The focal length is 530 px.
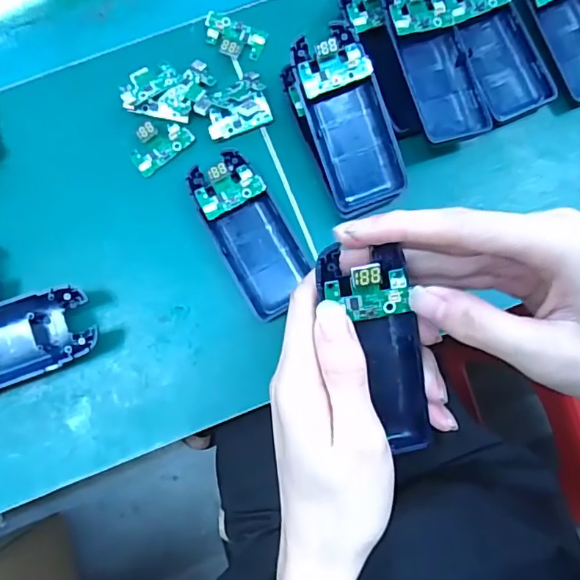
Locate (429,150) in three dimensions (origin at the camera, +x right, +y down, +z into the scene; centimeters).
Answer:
(9.0, -9.0, 34.4)

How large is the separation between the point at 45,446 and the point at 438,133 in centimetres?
30.7

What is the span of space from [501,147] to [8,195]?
32.0 cm

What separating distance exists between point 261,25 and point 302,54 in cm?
6.0

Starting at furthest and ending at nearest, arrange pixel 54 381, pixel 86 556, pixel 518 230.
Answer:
pixel 86 556
pixel 54 381
pixel 518 230

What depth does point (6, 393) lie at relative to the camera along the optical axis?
0.325 m

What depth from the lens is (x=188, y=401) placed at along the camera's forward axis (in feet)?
1.070

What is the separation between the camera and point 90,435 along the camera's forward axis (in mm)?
322

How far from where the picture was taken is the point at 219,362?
0.325 meters

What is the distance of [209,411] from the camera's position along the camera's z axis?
0.323 metres

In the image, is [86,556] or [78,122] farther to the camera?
[86,556]

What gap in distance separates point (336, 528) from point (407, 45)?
28.0 centimetres

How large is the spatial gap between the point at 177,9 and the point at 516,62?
0.227m

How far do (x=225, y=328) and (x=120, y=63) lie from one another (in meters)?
0.185

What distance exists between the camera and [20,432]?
32.3 centimetres

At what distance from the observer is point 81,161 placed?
0.342 metres

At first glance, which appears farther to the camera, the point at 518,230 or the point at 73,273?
the point at 73,273

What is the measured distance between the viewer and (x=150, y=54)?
343mm

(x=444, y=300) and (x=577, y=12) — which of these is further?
(x=577, y=12)

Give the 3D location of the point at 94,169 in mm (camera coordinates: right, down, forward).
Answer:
(-125, -77, 341)

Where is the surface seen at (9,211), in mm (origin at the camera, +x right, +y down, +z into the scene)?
(-178, -50, 338)

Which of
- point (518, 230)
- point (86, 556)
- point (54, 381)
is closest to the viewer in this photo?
point (518, 230)

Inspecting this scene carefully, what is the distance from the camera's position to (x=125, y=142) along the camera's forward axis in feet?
1.113
